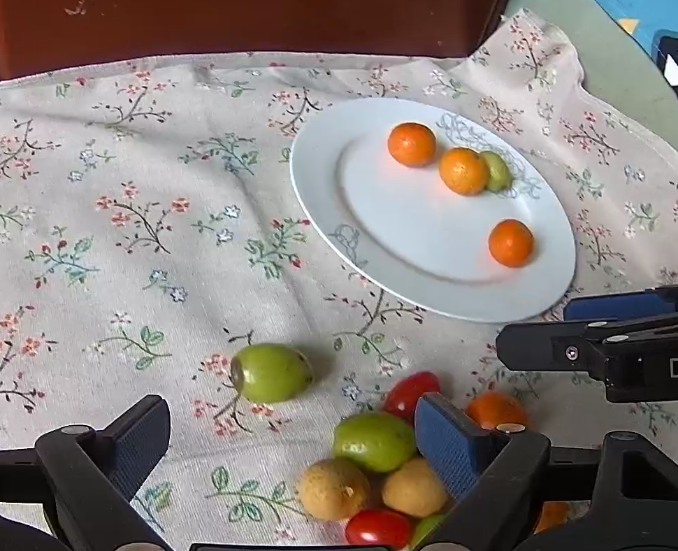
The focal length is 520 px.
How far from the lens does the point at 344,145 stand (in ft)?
1.155

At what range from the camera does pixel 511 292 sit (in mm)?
302

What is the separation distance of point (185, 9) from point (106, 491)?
13.83 inches

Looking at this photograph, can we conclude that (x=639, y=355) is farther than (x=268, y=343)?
No

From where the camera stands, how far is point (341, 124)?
0.360 metres

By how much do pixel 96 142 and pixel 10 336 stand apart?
0.478 feet

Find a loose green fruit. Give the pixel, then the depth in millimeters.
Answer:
[270,371], 219 millimeters

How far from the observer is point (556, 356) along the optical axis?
19.0cm

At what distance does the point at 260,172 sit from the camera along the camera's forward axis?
32.4 centimetres

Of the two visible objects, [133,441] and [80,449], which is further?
[133,441]

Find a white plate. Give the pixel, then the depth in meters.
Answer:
(433, 277), 0.297 meters

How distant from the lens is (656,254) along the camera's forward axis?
1.203ft

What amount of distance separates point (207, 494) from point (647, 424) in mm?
256

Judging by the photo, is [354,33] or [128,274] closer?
[128,274]

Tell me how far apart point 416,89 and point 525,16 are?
12.0 cm

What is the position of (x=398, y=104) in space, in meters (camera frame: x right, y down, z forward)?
(0.048, -0.134, 0.394)

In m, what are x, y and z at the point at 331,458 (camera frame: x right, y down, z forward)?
(-0.002, 0.081, 0.221)

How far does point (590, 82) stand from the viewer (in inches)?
15.60

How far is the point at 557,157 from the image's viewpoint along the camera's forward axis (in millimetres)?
435
